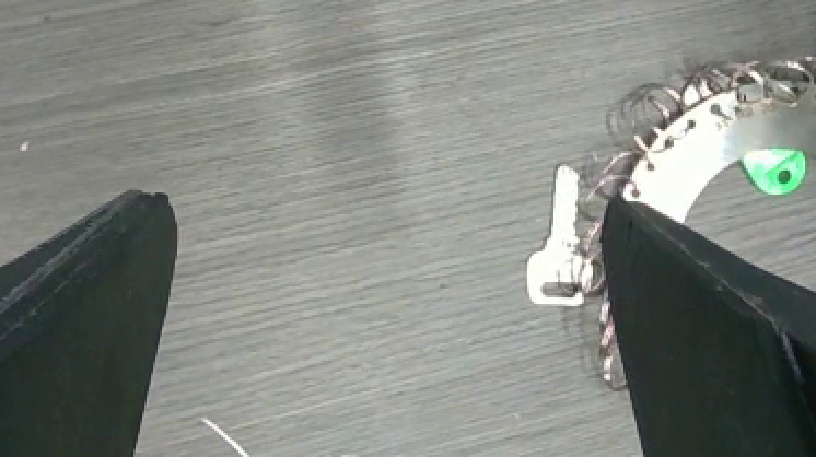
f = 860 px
Prompt: For a grab at the centre of this view, which way should the robot correct to get the green-capped key at (777, 169), left or right?
a: right
b: left
Response: a

Prompt: If grasping right here misses the green-capped key at (777, 169), was the gripper too far to the left or right in the camera view?
a: right
b: left
Response: b

